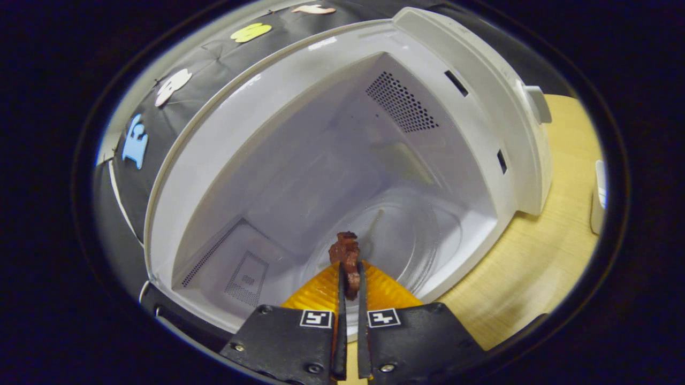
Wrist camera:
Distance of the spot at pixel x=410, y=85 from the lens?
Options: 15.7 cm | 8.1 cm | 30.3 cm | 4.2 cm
8.1 cm

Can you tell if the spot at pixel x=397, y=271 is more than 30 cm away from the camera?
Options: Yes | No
No

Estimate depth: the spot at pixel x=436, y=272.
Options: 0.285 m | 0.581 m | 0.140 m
0.140 m

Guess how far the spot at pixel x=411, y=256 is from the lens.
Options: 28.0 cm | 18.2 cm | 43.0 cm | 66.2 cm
18.2 cm

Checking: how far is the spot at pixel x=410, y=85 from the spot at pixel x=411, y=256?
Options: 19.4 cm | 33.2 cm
19.4 cm

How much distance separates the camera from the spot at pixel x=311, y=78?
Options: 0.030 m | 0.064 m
0.064 m

